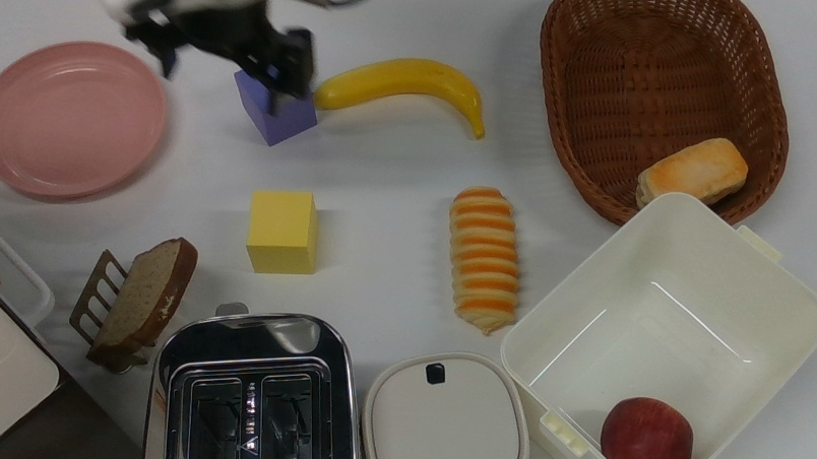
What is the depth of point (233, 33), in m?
0.650
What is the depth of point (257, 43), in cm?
68.7
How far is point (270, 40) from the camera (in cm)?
69.0
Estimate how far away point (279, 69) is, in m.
0.743
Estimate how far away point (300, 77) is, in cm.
71.3
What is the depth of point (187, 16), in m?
0.637
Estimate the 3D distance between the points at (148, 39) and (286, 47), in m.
0.123
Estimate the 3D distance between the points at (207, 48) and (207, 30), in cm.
7.0
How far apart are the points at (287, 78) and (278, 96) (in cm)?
2.7
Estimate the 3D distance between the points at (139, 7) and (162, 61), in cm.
16.8
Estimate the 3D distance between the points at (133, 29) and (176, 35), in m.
0.039
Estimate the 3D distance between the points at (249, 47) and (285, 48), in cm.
2.7
